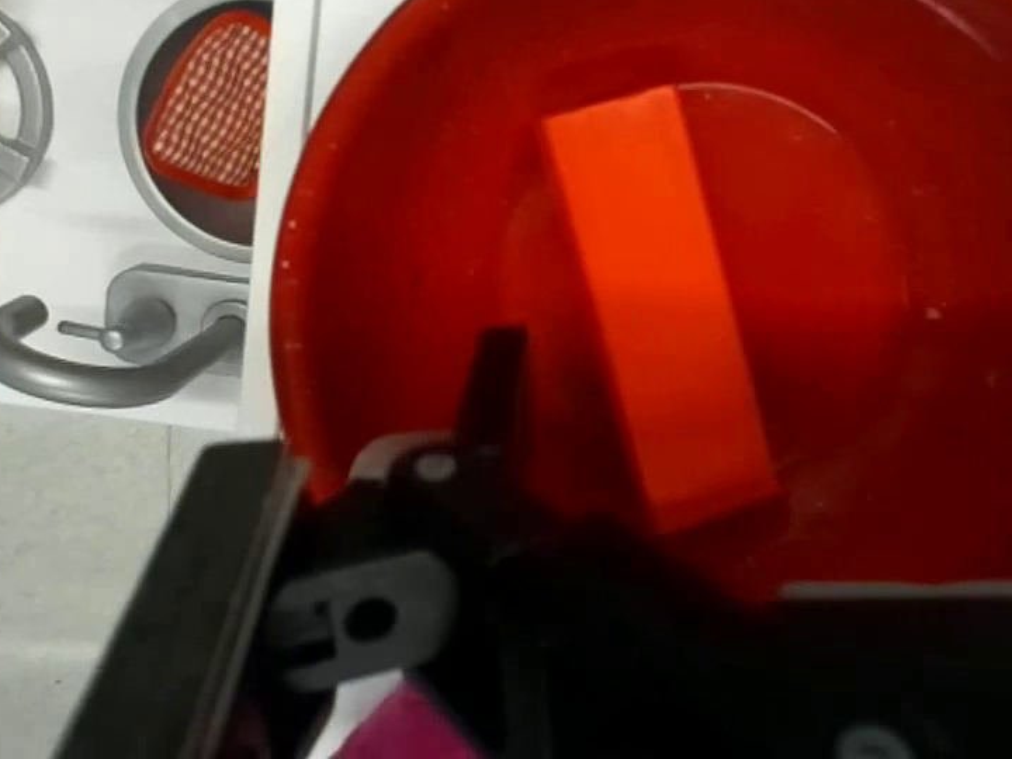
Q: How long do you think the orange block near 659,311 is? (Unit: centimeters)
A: ~9.0 cm
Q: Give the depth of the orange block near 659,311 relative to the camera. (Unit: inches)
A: ~8.4 in
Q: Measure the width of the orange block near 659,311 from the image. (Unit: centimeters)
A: ~2.8 cm
